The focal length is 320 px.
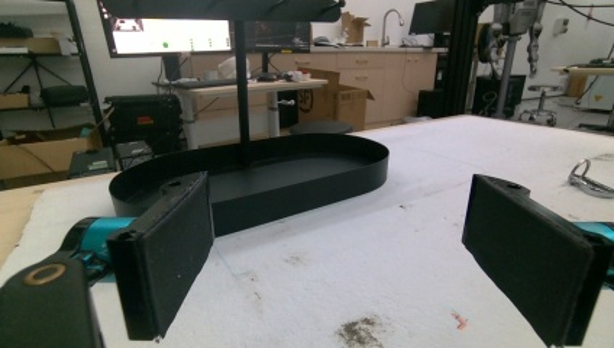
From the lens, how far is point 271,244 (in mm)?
245

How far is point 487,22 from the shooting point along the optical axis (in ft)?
9.680

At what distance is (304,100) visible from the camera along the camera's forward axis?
2.510 m

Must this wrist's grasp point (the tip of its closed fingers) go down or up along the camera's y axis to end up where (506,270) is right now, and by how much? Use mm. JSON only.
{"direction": "down", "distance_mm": 17}

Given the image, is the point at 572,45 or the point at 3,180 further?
the point at 572,45

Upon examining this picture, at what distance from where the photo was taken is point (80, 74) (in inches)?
100.92

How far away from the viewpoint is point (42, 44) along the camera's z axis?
2247 mm

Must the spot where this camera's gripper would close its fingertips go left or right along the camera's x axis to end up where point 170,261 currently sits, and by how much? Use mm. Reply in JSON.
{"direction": "left", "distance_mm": 40}

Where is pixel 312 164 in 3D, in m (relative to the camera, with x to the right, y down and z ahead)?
(0.006, -0.012, 0.415)

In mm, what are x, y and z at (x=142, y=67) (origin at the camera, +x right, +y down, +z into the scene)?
(-1411, -912, 2678)

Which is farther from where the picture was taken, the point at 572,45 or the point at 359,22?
the point at 572,45

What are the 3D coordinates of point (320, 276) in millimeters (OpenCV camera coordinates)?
(9, 68, 209)

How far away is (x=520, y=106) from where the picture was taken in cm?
359.1

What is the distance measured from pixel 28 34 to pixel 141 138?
1.062m

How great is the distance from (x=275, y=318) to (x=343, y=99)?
7.091ft

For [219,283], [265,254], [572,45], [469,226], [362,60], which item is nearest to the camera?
[469,226]

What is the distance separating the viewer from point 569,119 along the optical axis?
331.9 cm

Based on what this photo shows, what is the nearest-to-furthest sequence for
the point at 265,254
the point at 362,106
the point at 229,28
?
the point at 265,254, the point at 229,28, the point at 362,106

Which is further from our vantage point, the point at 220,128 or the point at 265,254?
the point at 220,128

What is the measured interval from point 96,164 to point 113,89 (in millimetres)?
1624

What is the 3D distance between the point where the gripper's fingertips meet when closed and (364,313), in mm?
99

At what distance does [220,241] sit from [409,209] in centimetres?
17.2

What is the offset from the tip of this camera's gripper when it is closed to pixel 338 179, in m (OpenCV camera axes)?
(0.020, -0.003, 0.186)

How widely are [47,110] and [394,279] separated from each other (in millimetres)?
3126

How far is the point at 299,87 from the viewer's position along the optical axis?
64.59 inches

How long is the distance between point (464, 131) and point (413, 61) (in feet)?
9.251

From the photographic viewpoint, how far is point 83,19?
94.10 inches
